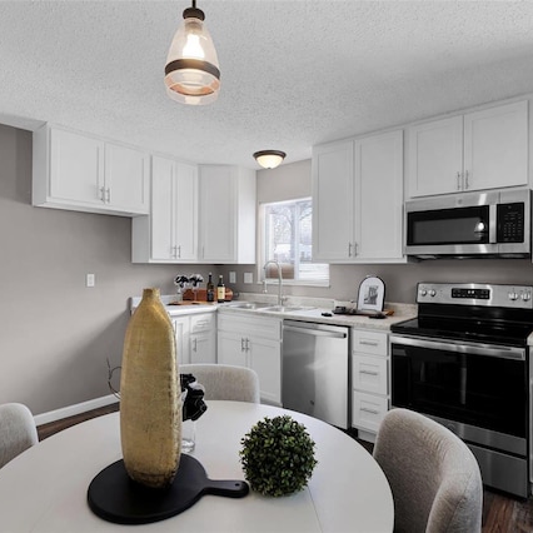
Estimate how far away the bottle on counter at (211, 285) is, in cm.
448.0
